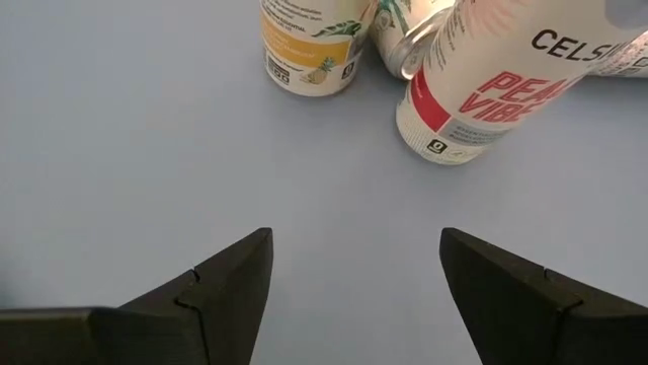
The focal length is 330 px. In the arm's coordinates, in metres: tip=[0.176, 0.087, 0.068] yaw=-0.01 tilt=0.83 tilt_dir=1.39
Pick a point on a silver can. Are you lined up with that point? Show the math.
Silver can: pixel (408, 21)
Going straight down, the gripper lands at: (324, 279)
Gap right in the picture ~ 0.032 m
Gap up in the picture ~ 0.118 m
Picture right, in the arm's axes = (cos(yaw), sin(yaw)) = (cos(-0.01), sin(-0.01)) = (1.000, -0.010)
Picture up, in the arm's axes = (-sin(yaw), cos(yaw)) = (0.010, 1.000)
Move = gap right * picture right + gap up * picture up = 0.032 * (1.000, -0.010) + 0.118 * (0.010, 1.000) = (0.033, 0.118) m
Target = tip + move = (0.176, 0.087) + (0.033, 0.118) = (0.209, 0.205) m
Distance to move = sqrt(0.033**2 + 0.118**2) = 0.123 m
Lined up (within 0.02 m)? 0.123 >= 0.02, so no
